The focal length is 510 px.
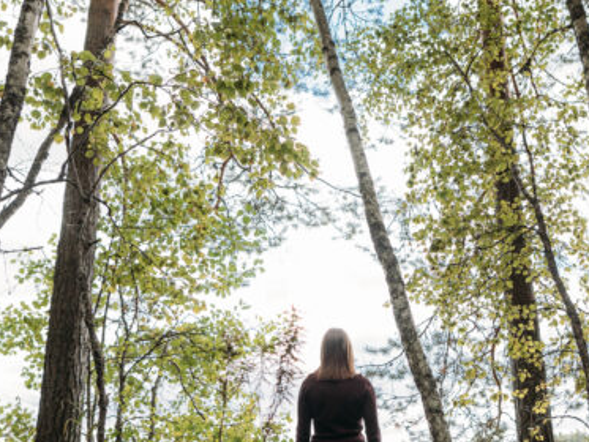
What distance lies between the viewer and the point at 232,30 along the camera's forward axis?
168 inches

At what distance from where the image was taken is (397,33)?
577 centimetres

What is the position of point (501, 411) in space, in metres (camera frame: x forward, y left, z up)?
(5.38, -2.29, -2.11)

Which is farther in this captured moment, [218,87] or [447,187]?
[447,187]

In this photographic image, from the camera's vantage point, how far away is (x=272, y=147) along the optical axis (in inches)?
162

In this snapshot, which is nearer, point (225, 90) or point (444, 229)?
point (225, 90)

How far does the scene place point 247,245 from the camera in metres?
7.10

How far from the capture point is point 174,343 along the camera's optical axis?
577 cm

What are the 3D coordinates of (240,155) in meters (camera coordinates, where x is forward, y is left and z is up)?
(4.45, 0.44, 0.54)

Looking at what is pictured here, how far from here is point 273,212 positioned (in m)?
5.30

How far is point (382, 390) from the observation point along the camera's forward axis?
248 inches

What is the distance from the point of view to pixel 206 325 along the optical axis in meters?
6.75

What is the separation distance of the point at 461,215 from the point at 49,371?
451 cm

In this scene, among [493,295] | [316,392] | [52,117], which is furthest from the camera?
[493,295]

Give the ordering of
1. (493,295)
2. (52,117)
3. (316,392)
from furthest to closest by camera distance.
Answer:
1. (493,295)
2. (52,117)
3. (316,392)

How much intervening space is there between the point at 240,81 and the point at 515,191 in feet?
13.9

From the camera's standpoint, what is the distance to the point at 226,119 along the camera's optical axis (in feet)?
13.7

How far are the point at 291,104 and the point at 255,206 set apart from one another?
1083 mm

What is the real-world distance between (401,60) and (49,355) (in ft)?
16.0

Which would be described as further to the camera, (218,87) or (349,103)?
(349,103)

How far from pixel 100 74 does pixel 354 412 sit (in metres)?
3.16

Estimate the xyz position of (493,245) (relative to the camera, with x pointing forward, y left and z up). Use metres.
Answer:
(5.26, -2.10, -0.27)

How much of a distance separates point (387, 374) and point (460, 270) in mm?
1807
